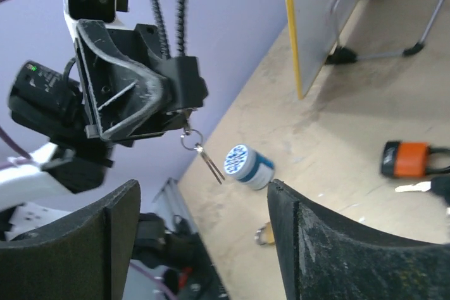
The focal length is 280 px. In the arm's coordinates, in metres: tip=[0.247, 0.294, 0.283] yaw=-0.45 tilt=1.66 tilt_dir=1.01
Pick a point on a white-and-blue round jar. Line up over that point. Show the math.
White-and-blue round jar: at (249, 168)
Where the gripper would land: (418, 297)
Gap right in the image ≈ -0.128 m
Gap up in the image ≈ 0.233 m
Image right, in the arm's axes = (cos(yaw), sin(yaw)) = (cos(-0.45), sin(-0.45)) = (0.900, -0.435)
Image up, in the arm's axes = (-sin(yaw), cos(yaw)) = (0.435, 0.900)
Move = gap right · image right + gap up · image up = -0.128 · (0.900, -0.435) + 0.233 · (0.435, 0.900) = (-0.014, 0.265) m
New position = tip + move = (0.247, 0.294) + (-0.014, 0.265) = (0.233, 0.559) m
Distance to move = √((-0.014)² + 0.265²) = 0.265 m
Lined up already (within 0.02 m)? 0.265 ≥ 0.02, so no
